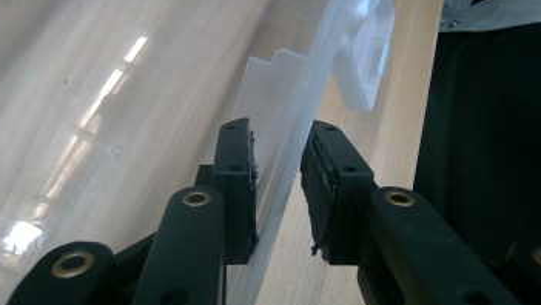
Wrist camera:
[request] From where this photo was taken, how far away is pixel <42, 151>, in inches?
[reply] About 6.6 inches.
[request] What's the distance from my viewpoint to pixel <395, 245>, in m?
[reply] About 0.064 meters.
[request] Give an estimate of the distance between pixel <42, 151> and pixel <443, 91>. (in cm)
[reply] About 26.4 centimeters.
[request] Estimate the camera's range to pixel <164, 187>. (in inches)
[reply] About 6.9 inches.
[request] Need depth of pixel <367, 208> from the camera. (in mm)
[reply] About 81 millimeters.
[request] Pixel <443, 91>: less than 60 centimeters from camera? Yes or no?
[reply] Yes.
